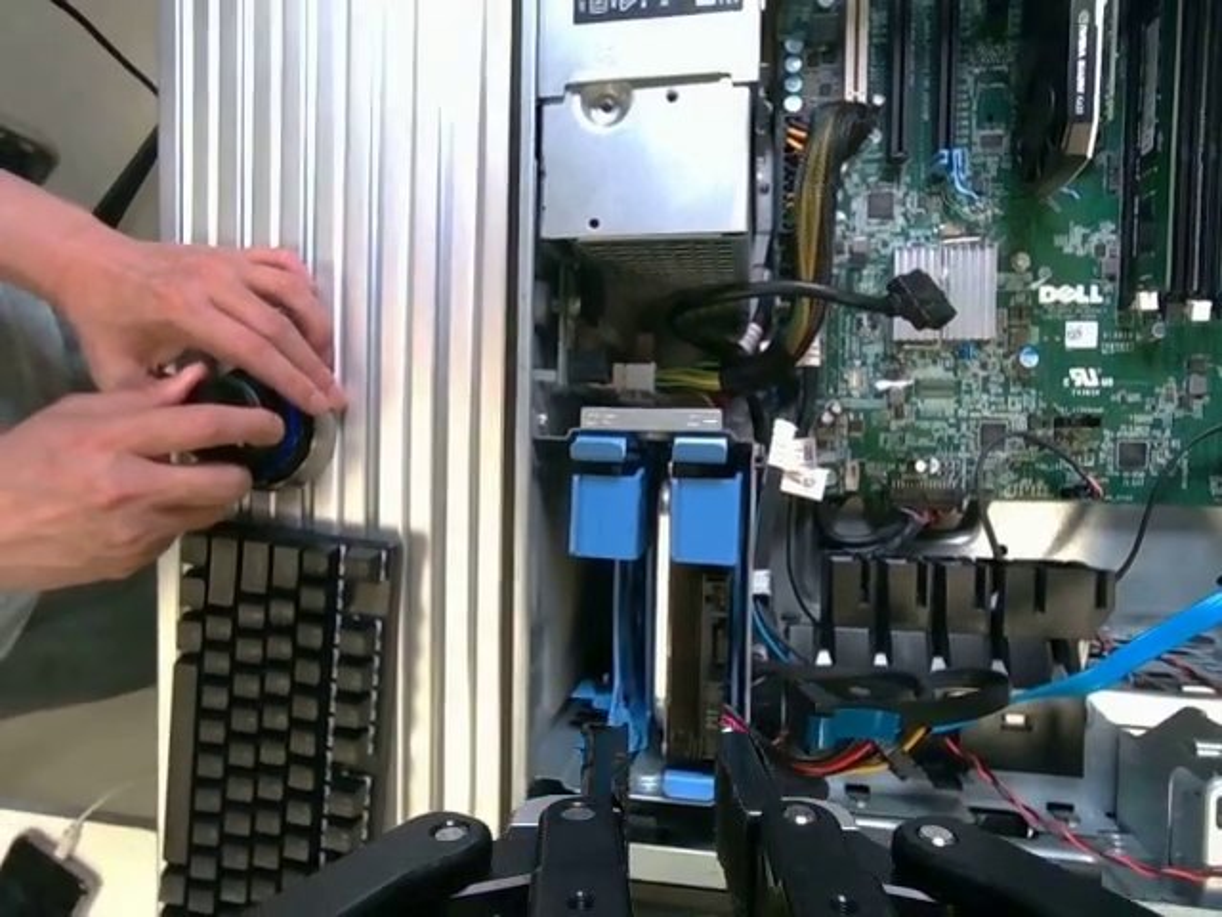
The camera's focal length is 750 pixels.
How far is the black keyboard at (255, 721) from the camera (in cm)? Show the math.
Actual span ≈ 12.1 cm
Edges: (172, 716), (385, 731)
Span in pixels = sqrt((385 - 172)^2 + (731 - 716)^2) = 214 px
Distance = focal length * actual span / span in pixels = 750 * 12.1 / 214 = 42.4 cm
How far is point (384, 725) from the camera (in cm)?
41.3
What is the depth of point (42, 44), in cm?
129.9
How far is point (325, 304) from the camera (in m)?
0.430
